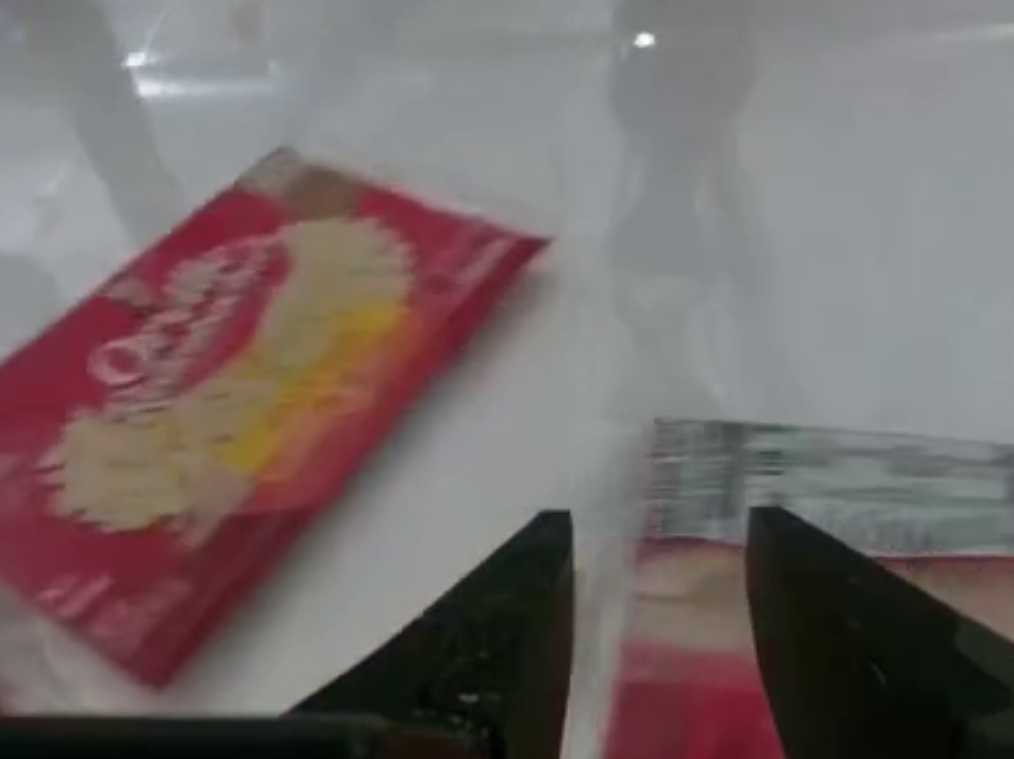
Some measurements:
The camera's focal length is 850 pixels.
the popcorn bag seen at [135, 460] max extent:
15 centimetres
